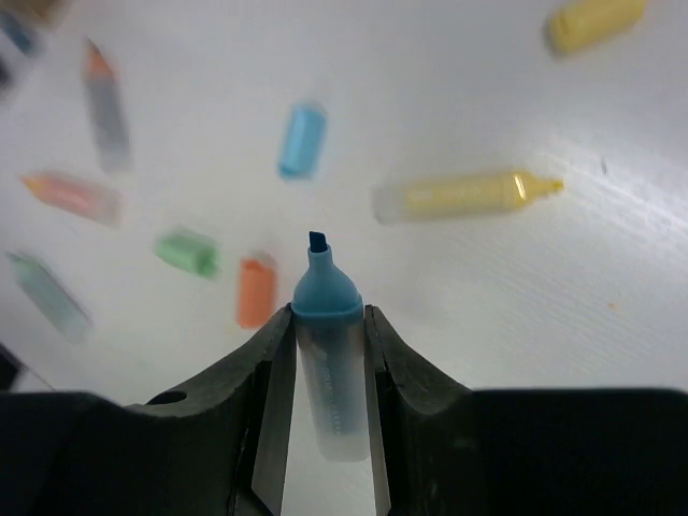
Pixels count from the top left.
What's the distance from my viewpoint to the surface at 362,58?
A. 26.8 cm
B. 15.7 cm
A
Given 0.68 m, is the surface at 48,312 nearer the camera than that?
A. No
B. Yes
B
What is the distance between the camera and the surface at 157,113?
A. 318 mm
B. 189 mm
A
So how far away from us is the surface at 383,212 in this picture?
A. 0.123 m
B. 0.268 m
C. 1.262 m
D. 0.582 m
B
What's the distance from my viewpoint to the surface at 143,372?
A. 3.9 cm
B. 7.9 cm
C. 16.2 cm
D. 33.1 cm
D
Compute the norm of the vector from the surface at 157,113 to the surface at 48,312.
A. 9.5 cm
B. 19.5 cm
B
